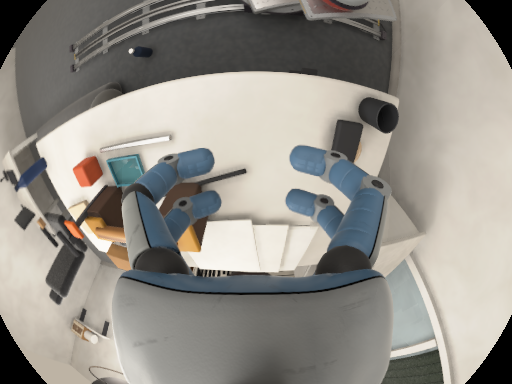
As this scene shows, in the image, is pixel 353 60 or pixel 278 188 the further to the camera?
pixel 353 60

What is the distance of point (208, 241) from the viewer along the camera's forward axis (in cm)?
70.1

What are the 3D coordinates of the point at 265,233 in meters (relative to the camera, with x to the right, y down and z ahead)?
(0.038, 0.164, 0.664)

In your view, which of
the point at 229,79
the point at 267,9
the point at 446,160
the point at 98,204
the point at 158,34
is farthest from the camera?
the point at 158,34

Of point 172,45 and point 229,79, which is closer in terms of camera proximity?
point 229,79

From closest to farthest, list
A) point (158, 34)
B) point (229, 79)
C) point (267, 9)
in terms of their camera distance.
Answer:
point (229, 79)
point (267, 9)
point (158, 34)

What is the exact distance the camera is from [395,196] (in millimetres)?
1038

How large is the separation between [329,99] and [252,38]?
0.845 metres

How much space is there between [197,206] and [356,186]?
0.104 meters

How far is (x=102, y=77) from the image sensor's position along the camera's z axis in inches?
29.77

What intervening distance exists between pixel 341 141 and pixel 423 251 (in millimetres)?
1077

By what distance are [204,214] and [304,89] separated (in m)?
0.404

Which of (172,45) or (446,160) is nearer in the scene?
(446,160)

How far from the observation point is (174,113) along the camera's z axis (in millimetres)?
395

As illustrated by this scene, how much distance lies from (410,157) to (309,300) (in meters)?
1.390

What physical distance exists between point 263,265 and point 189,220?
2.624 ft

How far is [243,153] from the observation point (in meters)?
0.480

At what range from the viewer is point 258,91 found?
375mm

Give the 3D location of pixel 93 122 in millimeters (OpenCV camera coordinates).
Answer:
(-561, -240, 364)

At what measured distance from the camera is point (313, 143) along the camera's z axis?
463 millimetres

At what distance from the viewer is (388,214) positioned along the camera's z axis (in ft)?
2.673

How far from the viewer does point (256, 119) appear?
1.379 feet

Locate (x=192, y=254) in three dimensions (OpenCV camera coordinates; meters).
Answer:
(-0.319, 0.314, 0.781)
